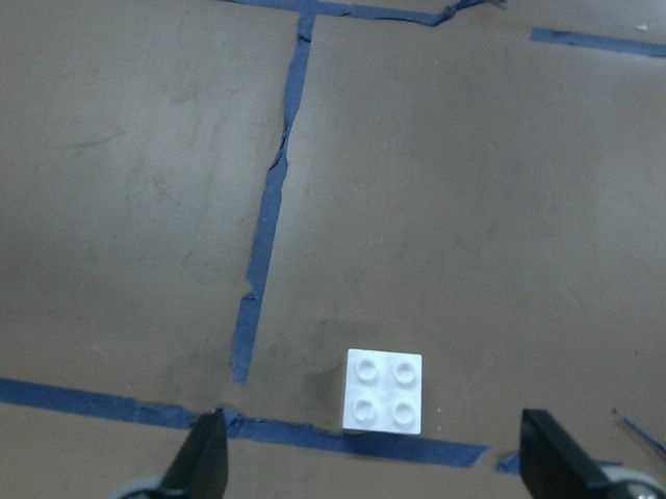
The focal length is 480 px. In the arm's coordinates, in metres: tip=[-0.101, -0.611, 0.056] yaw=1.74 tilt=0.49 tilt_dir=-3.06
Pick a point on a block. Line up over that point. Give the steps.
Block: pixel (382, 384)
Going straight down, the gripper lands at: (362, 430)
Offset right in the image ≈ 0.008 m
Offset up in the image ≈ 0.018 m
Image right, in the arm's axes = (cos(yaw), sin(yaw)) = (cos(1.74), sin(1.74)) = (-0.168, 0.986)
Image up, in the arm's axes = (-sin(yaw), cos(yaw)) = (-0.986, -0.168)
Move = offset right × image right + offset up × image up = 0.008 × (-0.168, 0.986) + 0.018 × (-0.986, -0.168) = (-0.019, 0.005) m
Target = tip + move = (-0.101, -0.611) + (-0.019, 0.005) = (-0.120, -0.606) m
Length of the move = √((-0.019)² + 0.005²) = 0.01965 m
Lined up before the move (within 0.02 m)? 0.01965 < 0.02, so yes
